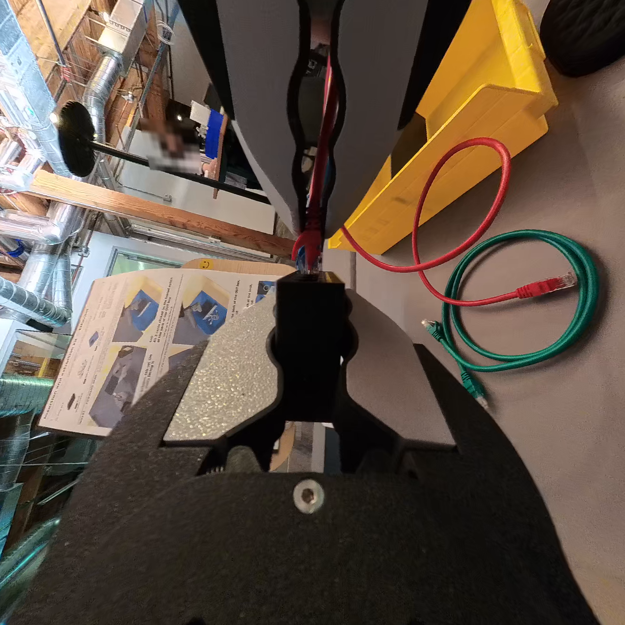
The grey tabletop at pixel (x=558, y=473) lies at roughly 20 cm from the camera.
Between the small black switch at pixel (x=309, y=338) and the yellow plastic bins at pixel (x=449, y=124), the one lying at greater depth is the yellow plastic bins.
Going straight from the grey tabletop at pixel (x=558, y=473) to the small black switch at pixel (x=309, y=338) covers 25 cm.
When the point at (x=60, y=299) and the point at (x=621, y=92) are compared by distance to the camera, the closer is the point at (x=621, y=92).
